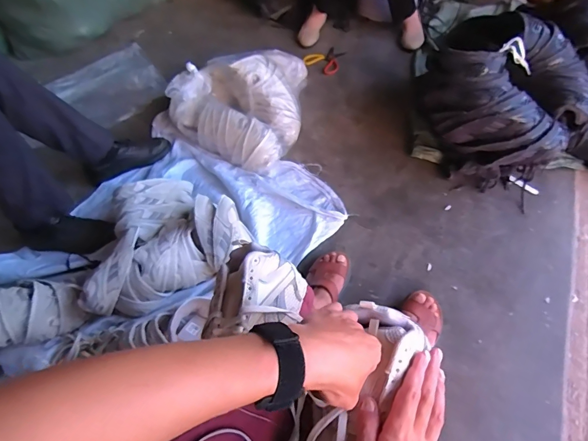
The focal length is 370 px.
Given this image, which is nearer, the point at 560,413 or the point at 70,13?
the point at 560,413

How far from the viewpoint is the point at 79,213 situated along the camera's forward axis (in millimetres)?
1093

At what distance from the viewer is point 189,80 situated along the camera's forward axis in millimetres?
1123

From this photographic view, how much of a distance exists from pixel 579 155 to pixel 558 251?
0.347 m

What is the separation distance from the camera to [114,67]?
4.554ft

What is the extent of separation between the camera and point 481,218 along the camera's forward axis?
106.2 centimetres

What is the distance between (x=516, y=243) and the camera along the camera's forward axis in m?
1.008

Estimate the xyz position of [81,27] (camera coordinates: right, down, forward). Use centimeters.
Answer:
(-77.5, -70.1, 135.3)

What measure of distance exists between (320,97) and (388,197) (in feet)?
1.583

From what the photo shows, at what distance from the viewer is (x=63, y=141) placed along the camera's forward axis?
952mm

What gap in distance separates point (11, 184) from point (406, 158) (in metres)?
1.073

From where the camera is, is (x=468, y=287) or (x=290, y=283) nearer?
(x=290, y=283)

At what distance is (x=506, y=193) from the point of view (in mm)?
1099

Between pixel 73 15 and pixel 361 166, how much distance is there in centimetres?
113.5

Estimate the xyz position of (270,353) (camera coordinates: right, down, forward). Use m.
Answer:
(-0.018, 0.101, 0.281)

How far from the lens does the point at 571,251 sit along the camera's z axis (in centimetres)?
99.3

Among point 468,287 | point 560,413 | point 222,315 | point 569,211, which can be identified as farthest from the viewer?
point 569,211

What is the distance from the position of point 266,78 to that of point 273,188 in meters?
0.337

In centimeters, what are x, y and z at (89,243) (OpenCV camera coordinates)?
(-57.0, 6.3, 103.8)

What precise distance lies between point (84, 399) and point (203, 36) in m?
1.549

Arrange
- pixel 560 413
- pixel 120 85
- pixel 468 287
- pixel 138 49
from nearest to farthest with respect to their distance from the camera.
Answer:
pixel 560 413
pixel 468 287
pixel 120 85
pixel 138 49

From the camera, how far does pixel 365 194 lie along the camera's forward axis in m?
1.099

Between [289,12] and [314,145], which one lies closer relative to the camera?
[314,145]
